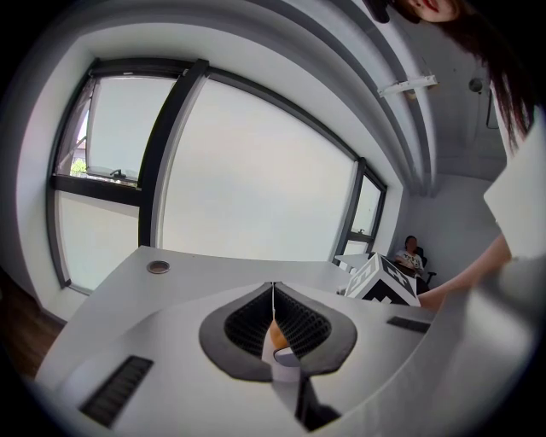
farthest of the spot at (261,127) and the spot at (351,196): spot at (351,196)
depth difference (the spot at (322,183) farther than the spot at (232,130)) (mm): 397
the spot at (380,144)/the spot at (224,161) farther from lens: spot at (380,144)
